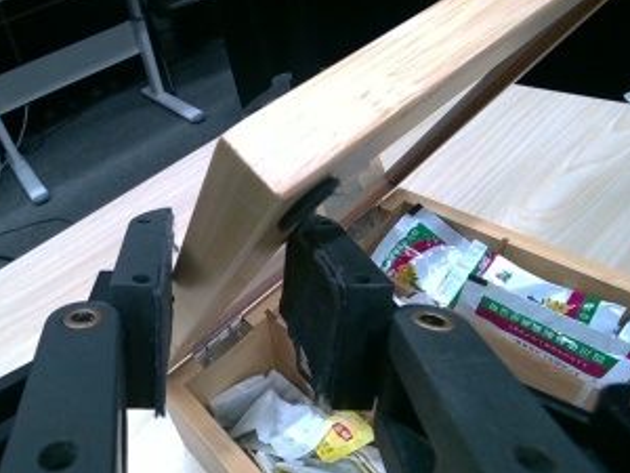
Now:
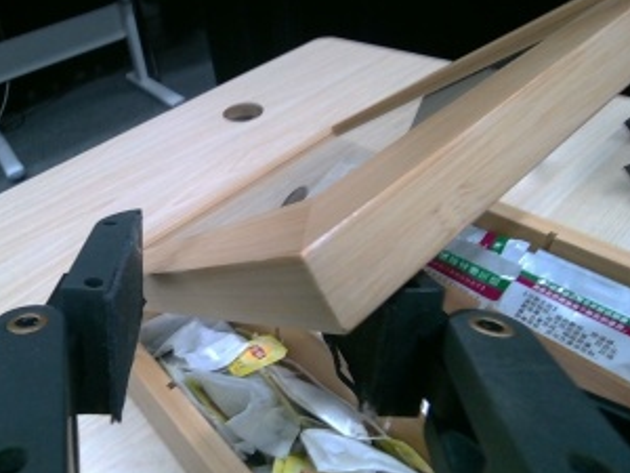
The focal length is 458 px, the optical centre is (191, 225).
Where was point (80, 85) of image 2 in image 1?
[97, 102]
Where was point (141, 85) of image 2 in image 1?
[158, 99]
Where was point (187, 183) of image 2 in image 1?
hidden
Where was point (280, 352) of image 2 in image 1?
[367, 433]
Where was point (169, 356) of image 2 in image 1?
[250, 438]
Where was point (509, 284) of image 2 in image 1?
[616, 362]
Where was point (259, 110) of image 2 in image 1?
hidden
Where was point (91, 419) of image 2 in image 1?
out of view
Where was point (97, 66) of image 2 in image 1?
[112, 82]
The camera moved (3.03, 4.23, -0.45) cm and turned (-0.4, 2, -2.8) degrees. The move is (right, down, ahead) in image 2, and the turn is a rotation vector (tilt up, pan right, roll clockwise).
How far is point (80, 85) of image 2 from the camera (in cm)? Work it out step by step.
Match in image 1: (97, 102)
Lens distortion: small
With the camera's turn undone = (97, 102) rotated by (0.4, -2, 2.8) degrees = (86, 93)
Parallax in y = 93 − 85 = 8 px, too small to triangulate
Depth by eye ≈ 237.4 cm
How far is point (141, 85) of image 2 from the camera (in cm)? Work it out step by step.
Match in image 1: (158, 99)
Lens distortion: small
With the camera's turn undone = (158, 99) rotated by (0.4, -2, 2.8) degrees = (148, 93)
Parallax in y = 93 − 85 = 8 px, too small to triangulate
Depth by eye ≈ 218.9 cm
